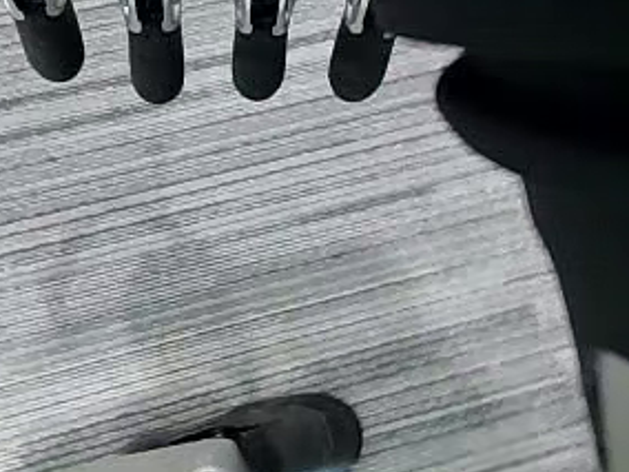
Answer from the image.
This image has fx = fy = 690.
Seen from the camera, the spot at pixel (510, 258) lies at a depth of 53.7 centimeters.
Seen from the camera, the spot at pixel (94, 300) lies at a depth of 47.4 centimeters.
Seen from the camera, the spot at pixel (149, 271) lies at a depth of 48.7 centimeters.
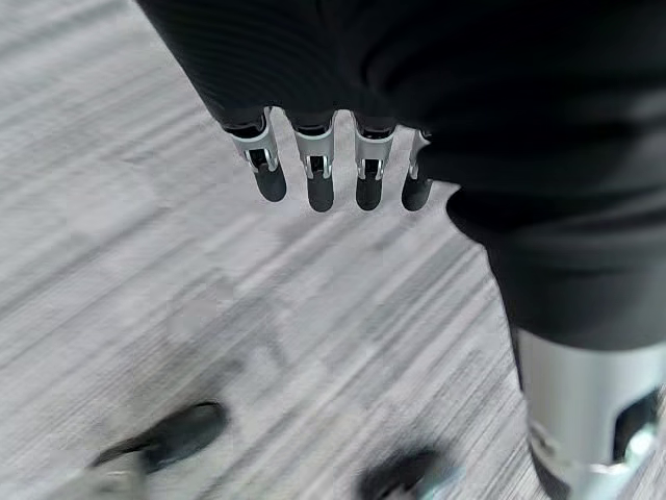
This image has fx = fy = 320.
Seen from the camera, the spot at pixel (646, 54) lies at a depth of 3.9 centimeters.
Seen from the camera, the spot at pixel (215, 53) lies at a depth of 6.3 centimeters.
Seen from the camera, the spot at pixel (264, 88) lies at a depth of 7.2 centimeters.
